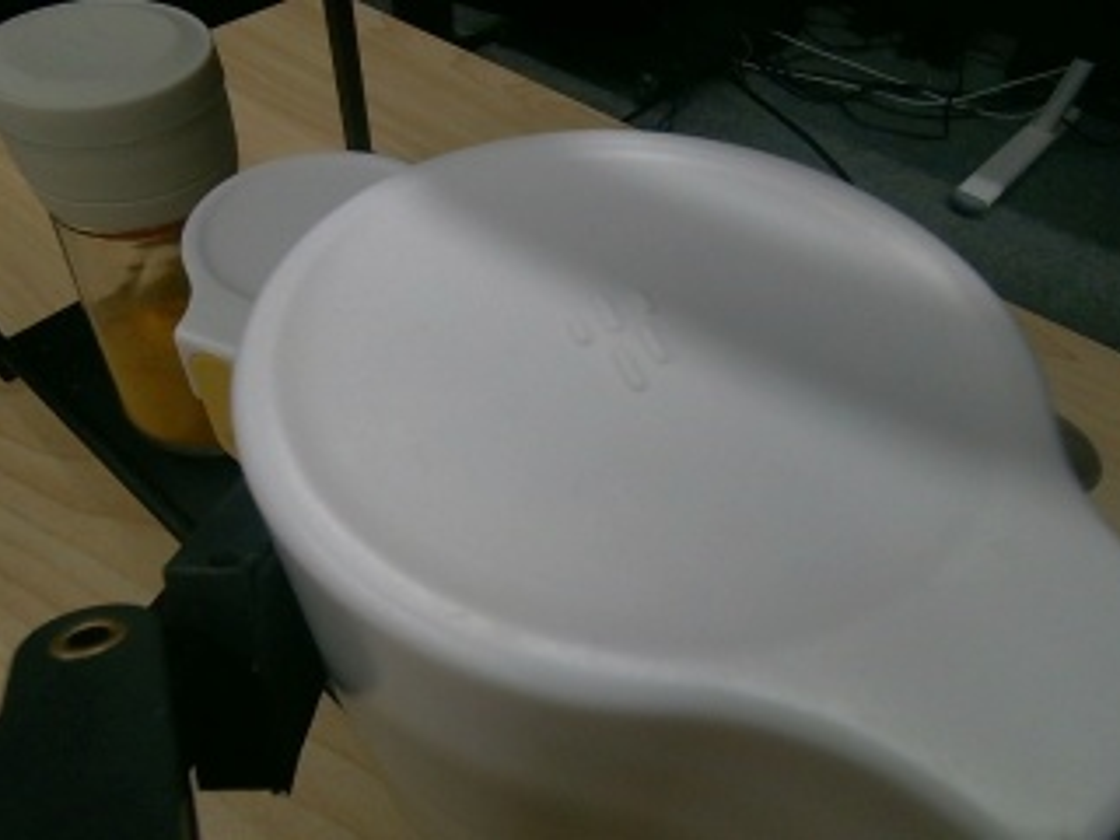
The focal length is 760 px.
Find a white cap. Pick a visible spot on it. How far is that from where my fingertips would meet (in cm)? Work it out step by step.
Where the fingertips would meet: at (573, 478), depth ≈ 11.2 cm
White cap: at (99, 78), depth ≈ 17.7 cm
Forward = object depth - fingertip depth = 17.7 - 11.2 = 6.5 cm
Right of the fingertips ≈ -10.6 cm
Down from the fingertips ≈ -8.9 cm
Total distance = √(forward² + right² + down²) = √(6.5² + (-10.6)² + (-8.9)²) = 15.3 cm
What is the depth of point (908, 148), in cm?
161.0
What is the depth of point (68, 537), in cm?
27.1
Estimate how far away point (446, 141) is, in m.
0.441
